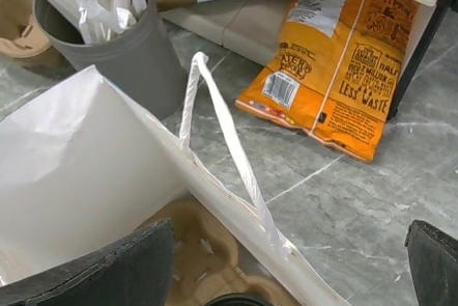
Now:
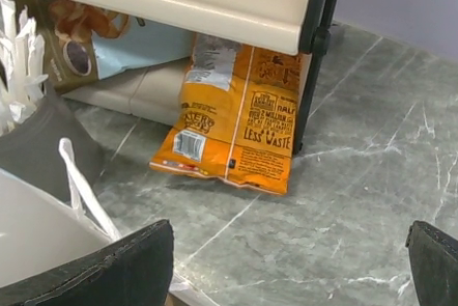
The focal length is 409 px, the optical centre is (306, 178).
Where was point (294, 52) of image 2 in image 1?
[432, 3]
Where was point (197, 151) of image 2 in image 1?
[288, 97]
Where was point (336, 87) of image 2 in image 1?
[443, 54]
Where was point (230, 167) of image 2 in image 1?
[319, 121]
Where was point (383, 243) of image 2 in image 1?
out of view
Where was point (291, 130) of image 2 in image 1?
[390, 92]
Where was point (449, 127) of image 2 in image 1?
out of view
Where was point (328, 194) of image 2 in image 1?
[415, 170]
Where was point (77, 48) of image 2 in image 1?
out of view
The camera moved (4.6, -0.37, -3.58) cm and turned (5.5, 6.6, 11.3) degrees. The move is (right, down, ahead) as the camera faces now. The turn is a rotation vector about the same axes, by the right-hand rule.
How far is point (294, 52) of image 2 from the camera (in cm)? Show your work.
Match in image 1: (432, 3)
Lens distortion: small
Corrected for the turn = (432, 3) rotated by (-5.5, -6.6, -11.3) degrees = (348, 36)
Parallax in x = 348 - 294 = 54 px
Pixels from centre = 348 - 306 = 42 px
Depth = (focal length * move right - pixels from centre * move ahead) / parallax = (409 * 4.6 - 42 * (-3.58)) / 54 = (1881.4 - (-150.36)) / 54 = 2031.76 / 54 = 37.6 cm
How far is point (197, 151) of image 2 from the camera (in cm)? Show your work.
Match in image 1: (288, 97)
Lens distortion: small
Corrected for the turn = (288, 97) rotated by (-5.5, -6.6, -11.3) degrees = (229, 146)
Parallax in x = 229 - 197 = 32 px
Pixels from centre = 229 - 306 = -77 px
Depth = (focal length * move right - pixels from centre * move ahead) / parallax = (409 * 4.6 - (-77) * (-3.58)) / 32 = (1881.4 - 275.66) / 32 = 1605.74 / 32 = 50.2 cm
